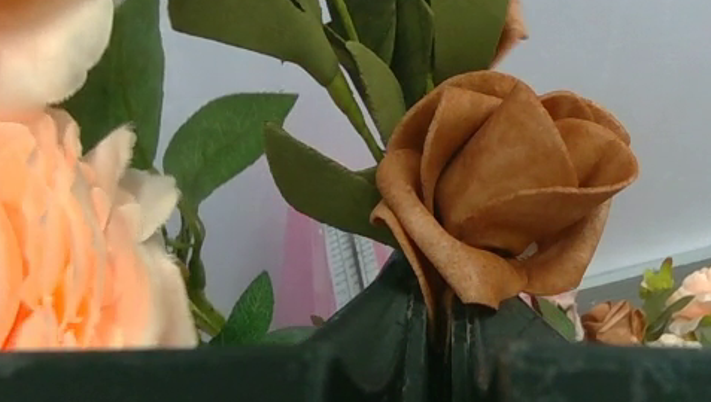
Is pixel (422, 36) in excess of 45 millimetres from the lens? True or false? true
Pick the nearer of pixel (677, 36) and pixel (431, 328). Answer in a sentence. It's pixel (431, 328).
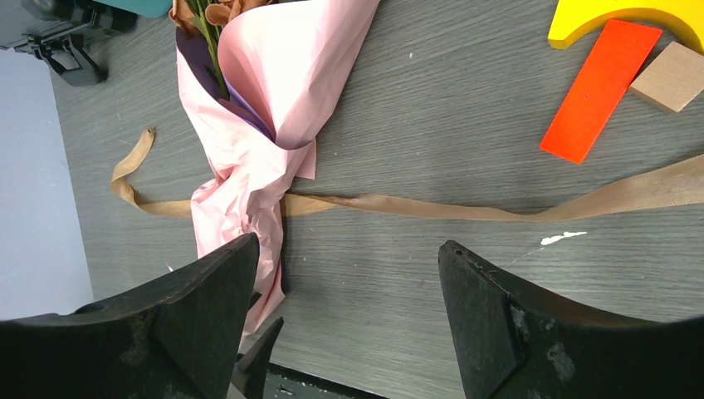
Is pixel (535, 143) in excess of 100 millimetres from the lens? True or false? true
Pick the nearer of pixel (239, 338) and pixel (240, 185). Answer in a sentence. It's pixel (239, 338).
